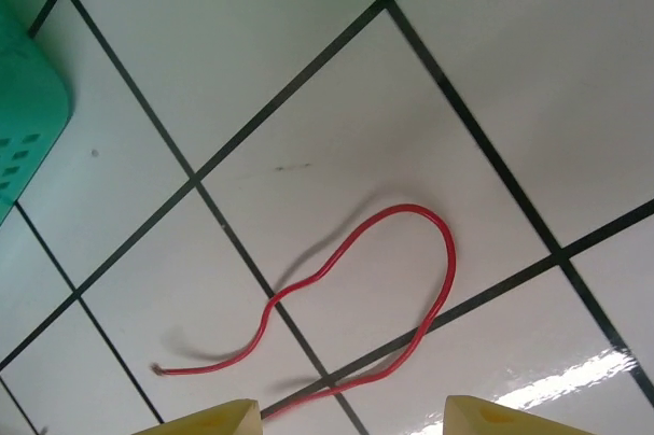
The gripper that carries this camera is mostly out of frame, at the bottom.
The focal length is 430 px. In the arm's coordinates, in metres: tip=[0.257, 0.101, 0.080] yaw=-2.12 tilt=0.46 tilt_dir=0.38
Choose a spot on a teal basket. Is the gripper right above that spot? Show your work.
Teal basket: pixel (32, 94)
Where the gripper would land: (419, 320)
Error right in the image ≈ -0.150 m
Error up in the image ≈ 0.088 m
Image right, in the arm's axes = (cos(yaw), sin(yaw)) = (cos(-2.12), sin(-2.12)) = (-0.522, -0.853)
Image up, in the arm's axes = (-sin(yaw), cos(yaw)) = (0.853, -0.522)
Move = error right × image right + error up × image up = -0.150 × (-0.522, -0.853) + 0.088 × (0.853, -0.522) = (0.153, 0.082) m
New position = tip + move = (0.257, 0.101) + (0.153, 0.082) = (0.410, 0.183) m
Distance to move = √(0.153² + 0.082²) = 0.174 m
Lined up (within 0.02 m)? 0.174 ≥ 0.02, so no
